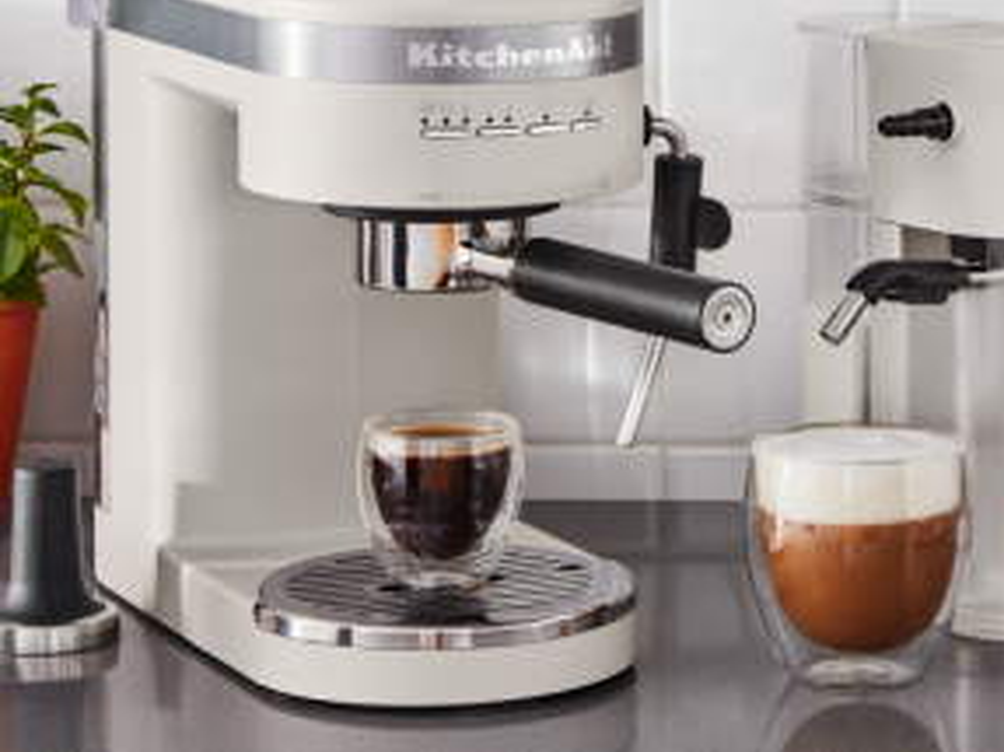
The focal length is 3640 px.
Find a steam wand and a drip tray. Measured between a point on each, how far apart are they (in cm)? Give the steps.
Steam wand: pixel (673, 246), depth: about 148.3 cm
Drip tray: pixel (446, 610), depth: about 145.3 cm
Difference in the image plane: about 17.0 cm
Depth difference = 148.3 - 145.3 = 3.0 cm
Distance = sqrt(difference in the image plane^2 + depth difference^2) = sqrt(17.0^2 + 3.0^2) = 17.3 cm
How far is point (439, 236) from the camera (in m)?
1.45
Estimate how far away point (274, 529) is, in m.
1.53
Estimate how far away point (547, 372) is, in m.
1.76
